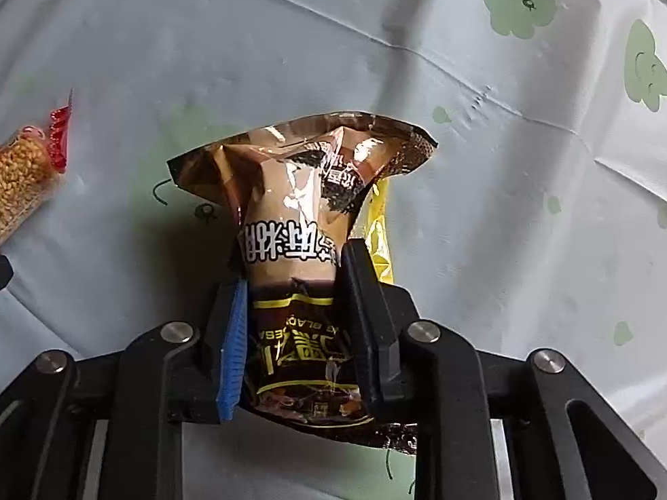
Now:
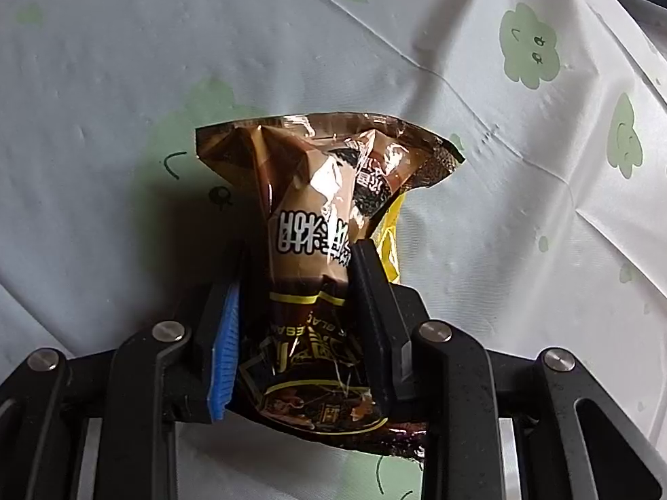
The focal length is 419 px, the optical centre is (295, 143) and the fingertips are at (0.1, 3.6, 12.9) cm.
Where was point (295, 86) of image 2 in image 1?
[264, 95]
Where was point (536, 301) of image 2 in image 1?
[552, 266]
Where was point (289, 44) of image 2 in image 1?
[254, 56]
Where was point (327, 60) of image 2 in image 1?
[294, 62]
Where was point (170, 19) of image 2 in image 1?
[142, 58]
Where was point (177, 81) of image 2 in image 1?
[155, 114]
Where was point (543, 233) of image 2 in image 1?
[551, 192]
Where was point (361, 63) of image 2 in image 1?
[329, 57]
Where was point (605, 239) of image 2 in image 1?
[635, 185]
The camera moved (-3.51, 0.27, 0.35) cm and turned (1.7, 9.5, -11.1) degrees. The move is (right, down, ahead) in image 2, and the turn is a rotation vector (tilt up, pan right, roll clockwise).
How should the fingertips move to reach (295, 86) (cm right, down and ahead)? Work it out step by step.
Same point in image 1: (264, 95)
Lens distortion: small
Corrected for the turn = (264, 95) rotated by (-1.7, -9.5, 11.1) degrees = (202, 94)
Disparity in x = 202 - 295 = -93 px
Pixels from centre = 202 - 295 = -93 px
Depth = (focal length * move right - pixels from centre * move ahead) / disparity = (419 * (-3.51) - (-93) * 0.35) / (-93) = (-1470.69 - (-32.55)) / (-93) = -1438.14 / (-93) = 15.5 cm
Right of the camera = (x - centre x) * depth / focal length = (295 - 295) * 15.5 / 419 = 0.0 cm
Down from the camera = (y - centre y) * depth / focal length = (86 - 143) * 15.5 / 419 = -2.1 cm
Offset = (right, down, depth) - fingertips = (0.0, -2.1, 15.5) - (0.1, 3.6, 12.9) = (-0.1, -5.7, 2.6) cm
Between the fingers? no
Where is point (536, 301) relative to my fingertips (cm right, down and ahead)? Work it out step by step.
Same point in image 1: (552, 266)
Lens distortion: too large to triangulate
Estimated depth ~ 14.7 cm
Right of the camera ~ 10.2 cm
Down from the camera ~ 6.7 cm
Offset = (right, down, depth) - fingertips = (10.2, 6.7, 14.7) - (0.1, 3.6, 12.9) = (10.1, 3.1, 1.8) cm
Between the fingers? no
